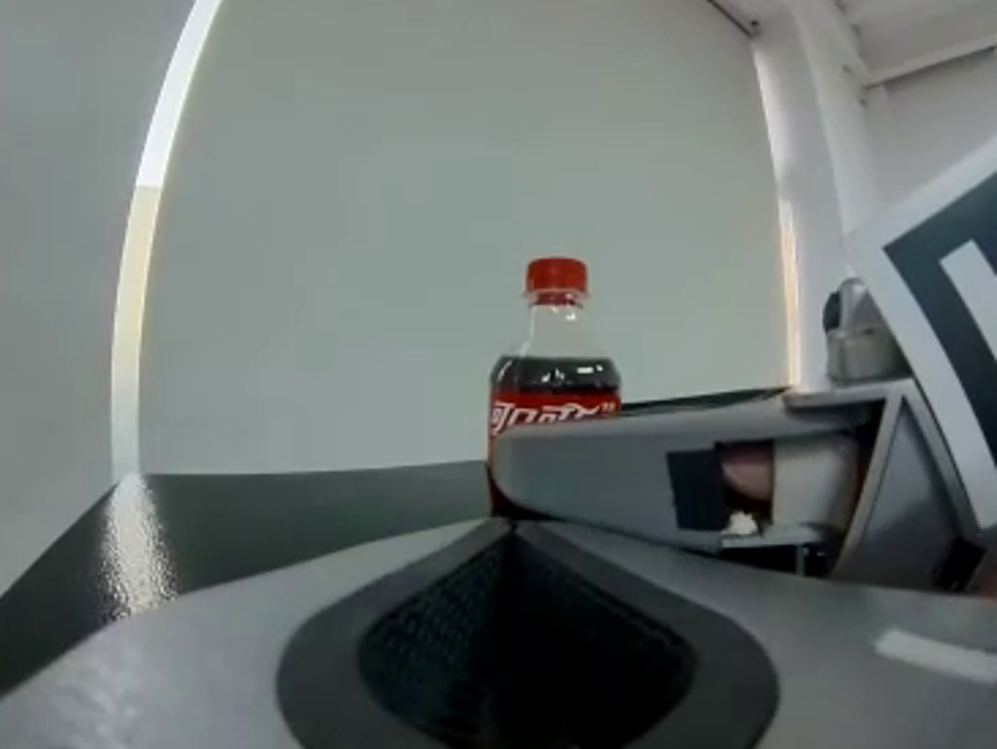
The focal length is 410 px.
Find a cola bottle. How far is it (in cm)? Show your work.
Pixel: (557, 374)
Edges: (499, 360), (611, 360)
Apparent size = 611 - 499 = 112 px
True size ≈ 5.0 cm
Distance from the camera = focal length * true size / apparent size = 410 * 5.0 / 112 = 18.3 cm
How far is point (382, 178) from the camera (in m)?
0.635
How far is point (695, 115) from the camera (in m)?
1.105
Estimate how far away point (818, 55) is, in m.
1.361
